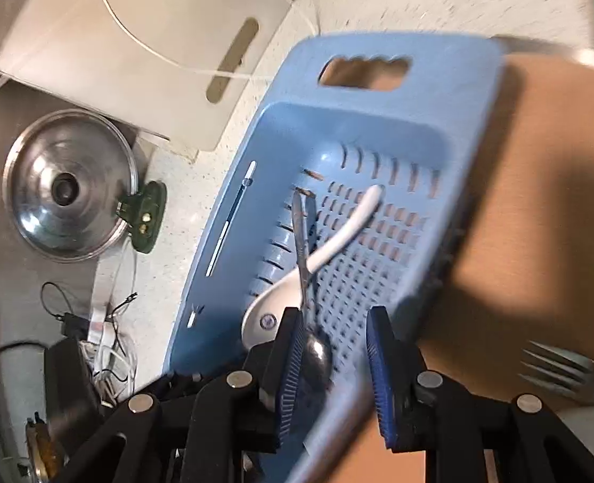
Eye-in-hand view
For this image, determine the depth of the spot at (404, 118).

0.156 meters

The spot at (493, 207) vs the spot at (200, 233): is the first one nearer the camera? Reply YES or NO.

YES

Tell me the distance from the viewpoint to the spot at (160, 169).

0.582 meters

What's the depth of the spot at (240, 67) in this frame?

0.416 meters

Depth reading at the spot at (170, 182)?

0.534 meters

Find out if the spot at (119, 386) is farther than 0.8 meters from the camera
Reply YES or NO.

NO

How far do you reckon the spot at (170, 182) is from the spot at (160, 169)?

0.072 meters

What's the as-the-crow-flies distance from the spot at (200, 233) to the spot at (119, 386)?

0.424 meters

